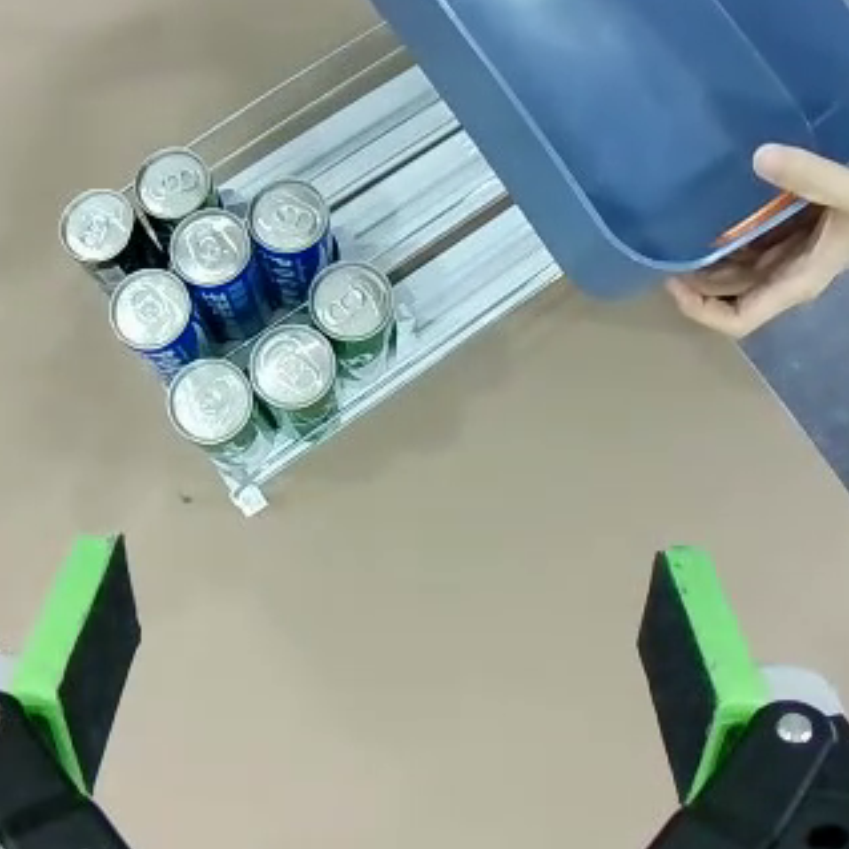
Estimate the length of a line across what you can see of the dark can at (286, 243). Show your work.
Actual size ~ 4.8 cm
Edge pixels: (256, 251), (331, 233)
Size in the image = sqrt((331 - 256)**2 + (251 - 233)**2) = 77 px
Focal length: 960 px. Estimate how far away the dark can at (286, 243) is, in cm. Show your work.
Depth = focal length * actual size / size in the image = 960 * 4.8 / 77 = 59.8 cm
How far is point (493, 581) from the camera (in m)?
0.662
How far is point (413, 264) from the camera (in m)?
0.732
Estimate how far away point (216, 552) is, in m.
0.671
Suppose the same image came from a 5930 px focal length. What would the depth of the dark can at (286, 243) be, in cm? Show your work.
Depth = focal length * actual size / size in the image = 5930 * 4.8 / 77 = 369.7 cm
